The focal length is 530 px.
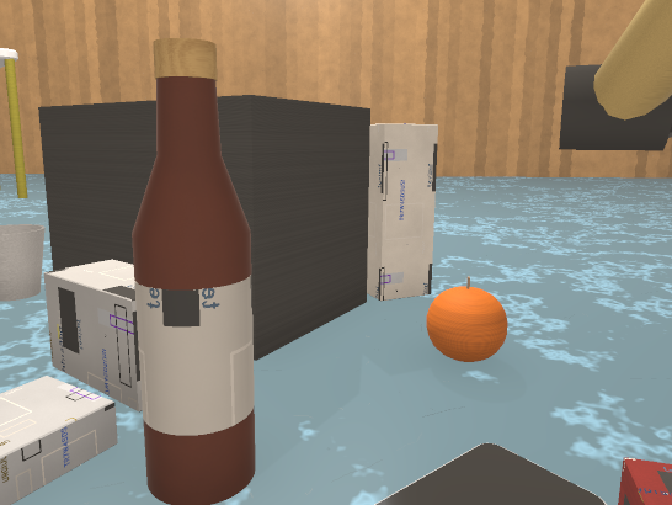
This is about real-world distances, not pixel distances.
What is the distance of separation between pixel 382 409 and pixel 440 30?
2.692 metres

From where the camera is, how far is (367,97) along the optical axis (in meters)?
2.777

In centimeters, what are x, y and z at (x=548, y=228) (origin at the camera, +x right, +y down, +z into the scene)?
(46.0, -5.3, 115.8)

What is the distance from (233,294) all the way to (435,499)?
0.472ft

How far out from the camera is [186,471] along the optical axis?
0.267m

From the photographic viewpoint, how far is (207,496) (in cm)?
27.2

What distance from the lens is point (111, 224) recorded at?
52.4 centimetres

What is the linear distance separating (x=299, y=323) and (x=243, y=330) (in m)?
0.233

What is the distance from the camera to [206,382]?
25.9 cm

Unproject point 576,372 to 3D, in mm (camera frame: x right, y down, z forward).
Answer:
(195, 97, 438)

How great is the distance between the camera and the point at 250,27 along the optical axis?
2712 millimetres

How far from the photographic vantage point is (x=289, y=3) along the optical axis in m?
2.684

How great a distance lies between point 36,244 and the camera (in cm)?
61.1

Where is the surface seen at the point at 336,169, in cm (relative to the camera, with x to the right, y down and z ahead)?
(0.0, -8.4, 52.7)

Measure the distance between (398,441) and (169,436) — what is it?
14.3cm

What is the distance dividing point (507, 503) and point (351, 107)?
390 mm

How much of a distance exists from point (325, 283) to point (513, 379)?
0.655ft

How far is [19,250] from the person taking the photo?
0.594 meters
